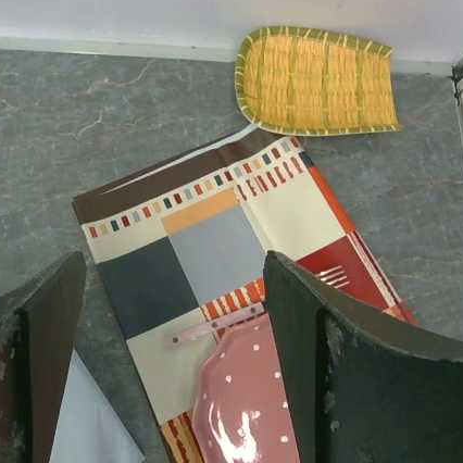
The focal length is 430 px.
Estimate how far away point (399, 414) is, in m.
0.060
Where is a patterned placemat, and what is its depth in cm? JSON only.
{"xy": [183, 232], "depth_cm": 51.7}
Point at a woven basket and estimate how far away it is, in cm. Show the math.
Pixel: (305, 82)
Opposite edges: (235, 80), (390, 80)
Size in the image = 390 − 235 = 155 px
Real size ≈ 20.9 cm
Distance = focal length × real size ÷ size in the image = 430 × 20.9 ÷ 155 = 58.0 cm
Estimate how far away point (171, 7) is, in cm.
56.0
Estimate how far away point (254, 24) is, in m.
0.578
